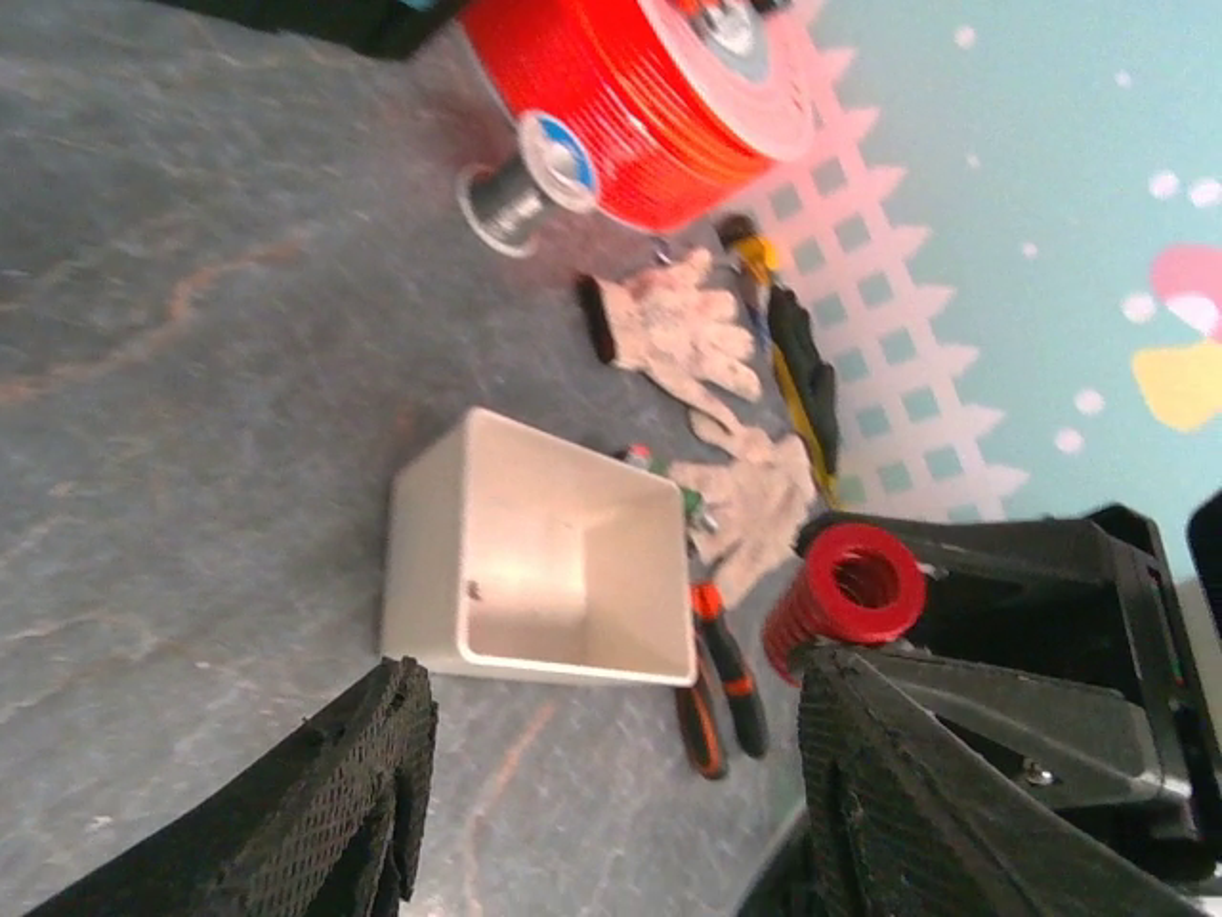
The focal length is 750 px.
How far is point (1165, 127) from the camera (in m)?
0.585
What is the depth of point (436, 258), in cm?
43.9
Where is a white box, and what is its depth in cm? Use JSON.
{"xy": [537, 554], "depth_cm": 41.7}
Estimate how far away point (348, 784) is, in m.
0.069
